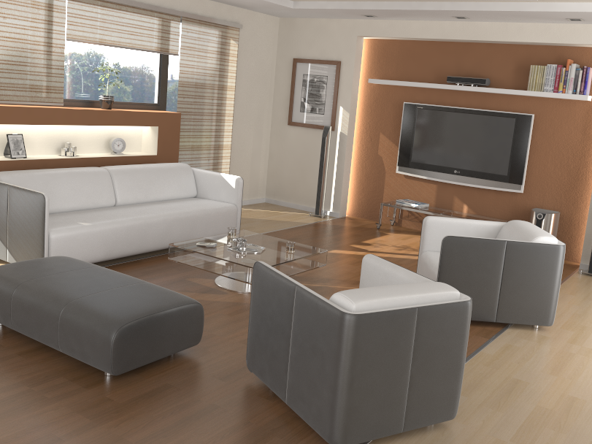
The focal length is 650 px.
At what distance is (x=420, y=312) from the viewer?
2.91 meters

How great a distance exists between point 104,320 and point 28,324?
0.60m

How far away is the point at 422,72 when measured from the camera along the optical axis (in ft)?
25.5

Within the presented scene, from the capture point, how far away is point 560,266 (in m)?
4.57

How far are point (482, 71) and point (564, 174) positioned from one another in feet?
4.91

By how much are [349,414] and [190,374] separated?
1097 mm

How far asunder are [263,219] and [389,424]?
507 centimetres

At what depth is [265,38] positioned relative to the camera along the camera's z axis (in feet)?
27.6

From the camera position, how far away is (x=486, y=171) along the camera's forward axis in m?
7.35

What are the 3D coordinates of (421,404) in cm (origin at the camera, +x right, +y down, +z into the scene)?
(59, 85, 303)

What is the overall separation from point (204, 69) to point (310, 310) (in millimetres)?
5270

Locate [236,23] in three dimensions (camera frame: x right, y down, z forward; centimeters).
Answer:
(-73, -242, 788)

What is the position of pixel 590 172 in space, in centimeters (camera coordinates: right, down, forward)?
(315, -53, 679)

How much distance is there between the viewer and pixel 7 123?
571cm

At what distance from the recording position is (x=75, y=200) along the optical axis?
567 cm

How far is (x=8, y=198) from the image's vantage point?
5.05 meters

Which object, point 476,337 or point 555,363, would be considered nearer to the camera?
point 555,363

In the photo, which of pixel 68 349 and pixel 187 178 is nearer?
pixel 68 349

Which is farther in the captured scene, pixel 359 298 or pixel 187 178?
pixel 187 178

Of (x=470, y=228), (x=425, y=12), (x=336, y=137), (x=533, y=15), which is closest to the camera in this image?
(x=470, y=228)

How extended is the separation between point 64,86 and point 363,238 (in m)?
3.50

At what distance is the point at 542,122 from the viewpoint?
23.0 feet

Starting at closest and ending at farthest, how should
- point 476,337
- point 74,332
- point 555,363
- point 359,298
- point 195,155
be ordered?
point 359,298 → point 74,332 → point 555,363 → point 476,337 → point 195,155
